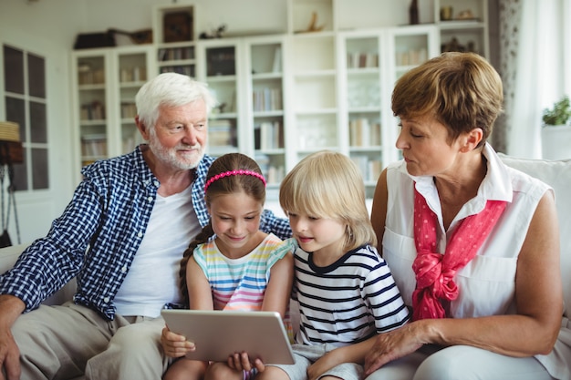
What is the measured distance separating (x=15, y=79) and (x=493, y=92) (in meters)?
4.78

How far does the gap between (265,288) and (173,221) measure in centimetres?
50

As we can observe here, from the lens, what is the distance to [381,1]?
204 inches

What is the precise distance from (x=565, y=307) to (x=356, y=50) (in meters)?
4.14

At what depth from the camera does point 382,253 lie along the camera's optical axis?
1.48 m

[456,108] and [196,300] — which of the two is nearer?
[456,108]

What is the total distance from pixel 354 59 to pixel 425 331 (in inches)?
167

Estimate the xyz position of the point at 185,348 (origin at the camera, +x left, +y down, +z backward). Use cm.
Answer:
(25, 39, -124)

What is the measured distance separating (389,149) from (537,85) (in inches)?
59.6

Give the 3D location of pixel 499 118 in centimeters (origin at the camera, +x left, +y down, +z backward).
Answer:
(-202, -67, -471)

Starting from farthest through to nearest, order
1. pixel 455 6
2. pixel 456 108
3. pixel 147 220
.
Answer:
pixel 455 6 → pixel 147 220 → pixel 456 108

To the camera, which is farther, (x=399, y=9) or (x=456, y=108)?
(x=399, y=9)

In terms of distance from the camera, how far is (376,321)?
1.26 meters

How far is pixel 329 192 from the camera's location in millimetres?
1274

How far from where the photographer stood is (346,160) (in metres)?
1.34

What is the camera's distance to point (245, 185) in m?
1.41

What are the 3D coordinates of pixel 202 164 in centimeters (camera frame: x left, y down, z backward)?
(30, -9, -183)

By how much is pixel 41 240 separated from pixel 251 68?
13.0ft

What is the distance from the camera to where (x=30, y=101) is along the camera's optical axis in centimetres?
498

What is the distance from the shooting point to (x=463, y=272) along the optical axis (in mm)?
1239

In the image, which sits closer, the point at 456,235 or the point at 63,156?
the point at 456,235

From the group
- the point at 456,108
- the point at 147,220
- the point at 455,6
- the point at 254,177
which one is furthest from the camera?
the point at 455,6

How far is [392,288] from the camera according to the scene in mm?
1277
